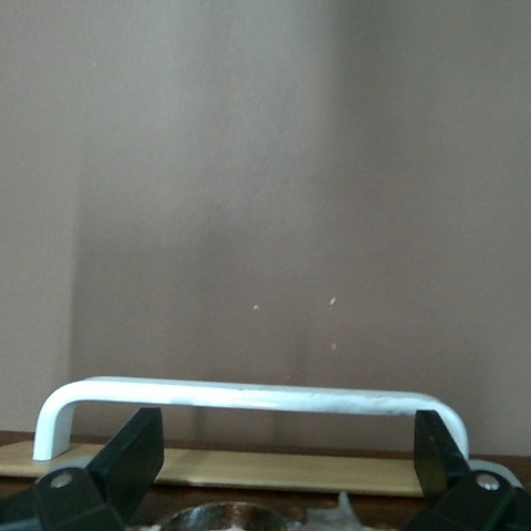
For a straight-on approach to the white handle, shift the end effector 9.5 cm left and 0.5 cm down.
